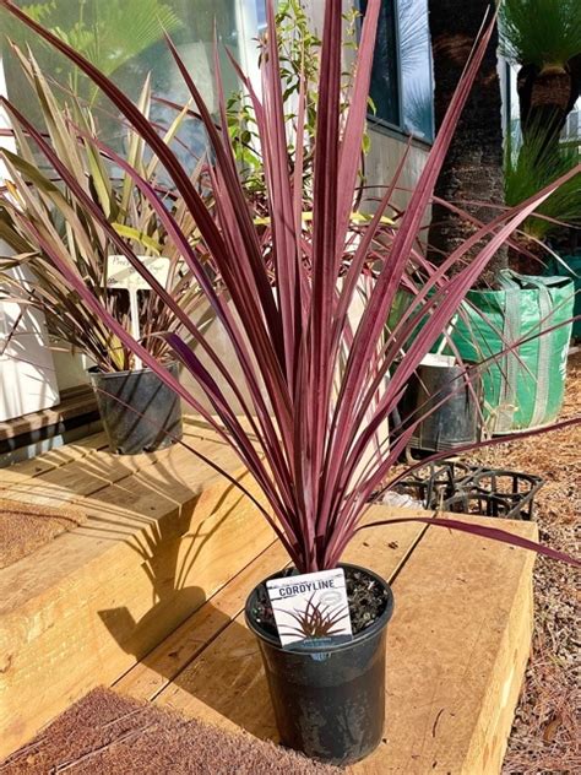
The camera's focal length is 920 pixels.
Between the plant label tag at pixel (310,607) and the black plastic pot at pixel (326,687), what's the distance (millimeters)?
95mm.

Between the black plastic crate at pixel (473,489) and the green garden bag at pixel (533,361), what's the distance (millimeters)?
700mm.

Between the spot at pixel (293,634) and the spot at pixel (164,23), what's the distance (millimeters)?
1612mm.

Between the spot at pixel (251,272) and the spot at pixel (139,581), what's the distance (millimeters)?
529mm.

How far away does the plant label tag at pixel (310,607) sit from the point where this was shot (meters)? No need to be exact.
1.03m.

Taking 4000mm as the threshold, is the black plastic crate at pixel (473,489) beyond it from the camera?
Nope.

